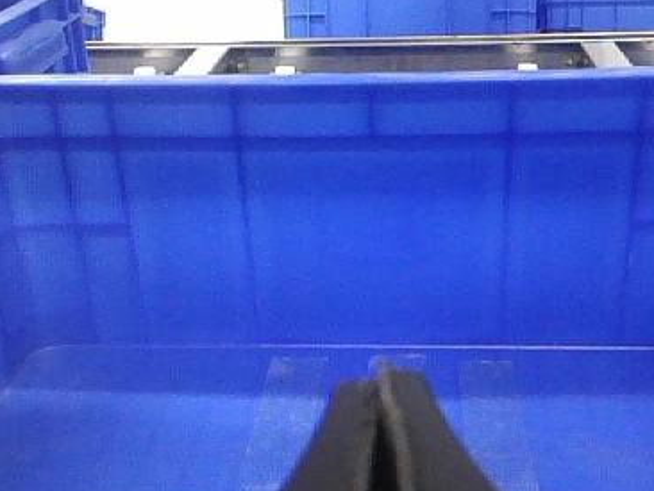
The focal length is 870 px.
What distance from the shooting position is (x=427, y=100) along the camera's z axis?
42.0cm

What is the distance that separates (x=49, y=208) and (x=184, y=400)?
12.4cm

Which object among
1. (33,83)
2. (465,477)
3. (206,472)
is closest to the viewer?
(465,477)

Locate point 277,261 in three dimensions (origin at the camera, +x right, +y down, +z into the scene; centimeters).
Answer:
(-2.6, 0.8, 47.0)

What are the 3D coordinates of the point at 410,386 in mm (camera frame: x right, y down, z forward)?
(10, 17, 109)

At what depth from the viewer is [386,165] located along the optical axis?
43.7 centimetres

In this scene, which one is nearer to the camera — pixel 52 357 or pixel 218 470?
pixel 218 470

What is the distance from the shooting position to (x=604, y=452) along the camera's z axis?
1.323ft

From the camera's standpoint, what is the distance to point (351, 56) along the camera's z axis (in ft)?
3.392

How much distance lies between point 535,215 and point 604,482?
0.132m

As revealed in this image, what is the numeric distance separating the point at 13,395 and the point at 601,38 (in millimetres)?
802

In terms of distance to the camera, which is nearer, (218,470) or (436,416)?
(436,416)

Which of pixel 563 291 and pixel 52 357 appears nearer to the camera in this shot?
pixel 563 291

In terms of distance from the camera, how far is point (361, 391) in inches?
4.28

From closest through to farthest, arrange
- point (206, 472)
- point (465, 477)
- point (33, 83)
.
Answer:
point (465, 477) < point (206, 472) < point (33, 83)

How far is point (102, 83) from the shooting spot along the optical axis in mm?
437

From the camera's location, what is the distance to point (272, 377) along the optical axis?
1.538 ft

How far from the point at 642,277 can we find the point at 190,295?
9.51 inches

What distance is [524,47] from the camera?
1006 mm

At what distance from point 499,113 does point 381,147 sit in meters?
0.060

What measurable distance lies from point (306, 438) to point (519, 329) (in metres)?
0.132

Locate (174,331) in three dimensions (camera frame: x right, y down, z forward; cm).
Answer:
(-8.5, 4.7, 49.6)

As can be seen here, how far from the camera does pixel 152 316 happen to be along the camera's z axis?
0.494 metres
